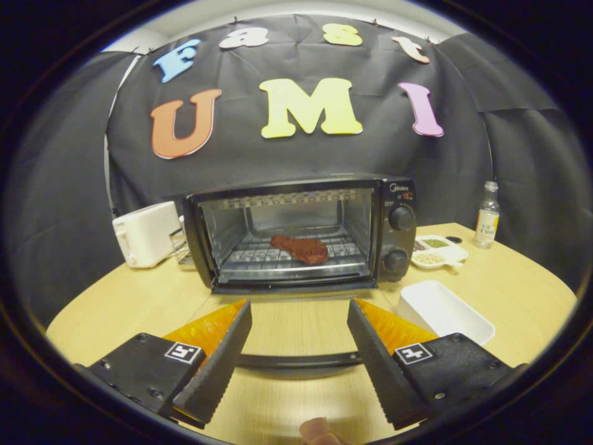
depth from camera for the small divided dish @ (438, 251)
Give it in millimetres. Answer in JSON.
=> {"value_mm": 386}
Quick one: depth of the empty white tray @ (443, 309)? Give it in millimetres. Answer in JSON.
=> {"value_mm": 195}
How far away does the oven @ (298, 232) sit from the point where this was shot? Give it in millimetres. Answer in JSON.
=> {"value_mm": 489}
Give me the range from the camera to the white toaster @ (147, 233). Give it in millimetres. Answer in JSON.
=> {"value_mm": 415}
